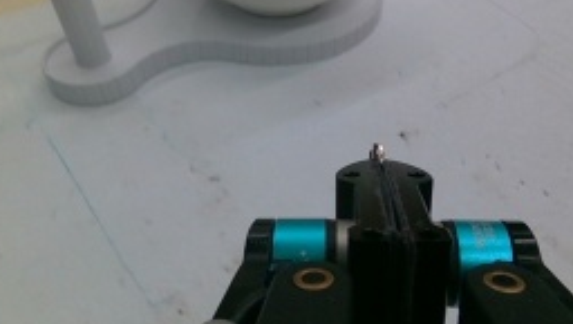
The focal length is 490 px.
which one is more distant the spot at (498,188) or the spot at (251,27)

spot at (251,27)

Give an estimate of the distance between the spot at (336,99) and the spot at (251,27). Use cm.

7.9

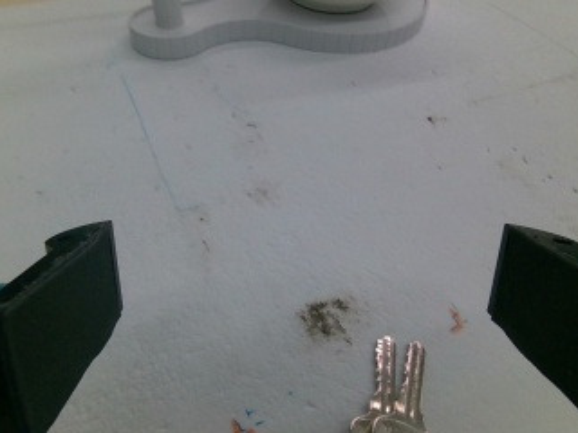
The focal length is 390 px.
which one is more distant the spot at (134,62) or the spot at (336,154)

spot at (134,62)

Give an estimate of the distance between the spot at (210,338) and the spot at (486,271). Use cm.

12.9

